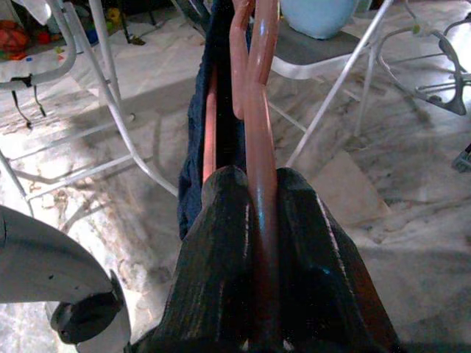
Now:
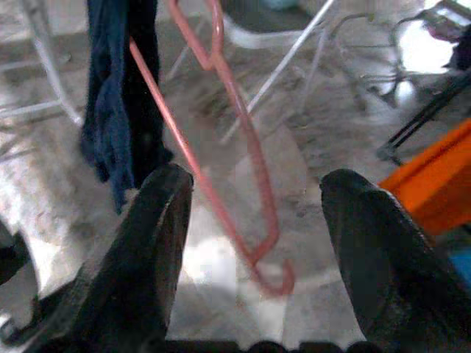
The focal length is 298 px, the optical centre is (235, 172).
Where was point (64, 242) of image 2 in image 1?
[144, 288]
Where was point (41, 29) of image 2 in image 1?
[113, 96]
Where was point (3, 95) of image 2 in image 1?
[82, 157]
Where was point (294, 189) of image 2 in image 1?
[366, 214]
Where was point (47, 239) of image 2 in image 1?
[129, 286]
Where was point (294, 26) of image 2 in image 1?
[341, 51]
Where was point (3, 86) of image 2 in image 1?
[82, 149]
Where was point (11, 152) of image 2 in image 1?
[92, 207]
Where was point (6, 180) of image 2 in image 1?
[91, 232]
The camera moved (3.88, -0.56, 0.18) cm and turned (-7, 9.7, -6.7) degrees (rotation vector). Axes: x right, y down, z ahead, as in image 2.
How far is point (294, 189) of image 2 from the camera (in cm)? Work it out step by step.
In image 1: (366, 214)
Lens distortion: small
Corrected for the turn = (366, 214) rotated by (7, -9.7, 6.7) degrees = (305, 187)
Disparity in x = 305 - 294 = 11 px
Pixels from centre = 305 - 235 = 70 px
Depth = (focal length × move right - pixels from centre × move ahead) / disparity = (298 × 3.88 - 70 × 0.18) / 11 = (1156.24 - 12.6) / 11 = 1143.64 / 11 = 104.0 cm
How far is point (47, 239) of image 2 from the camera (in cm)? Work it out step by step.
In image 1: (129, 286)
Lens distortion: small
Corrected for the turn = (129, 286) rotated by (7, -9.7, 6.7) degrees = (62, 237)
Disparity in x = 62 - 47 = 15 px
Pixels from centre = 62 - 235 = -173 px
Depth = (focal length × move right - pixels from centre × move ahead) / disparity = (298 × 3.88 - (-173) × 0.18) / 15 = (1156.24 - (-31.14)) / 15 = 1187.38 / 15 = 79.2 cm
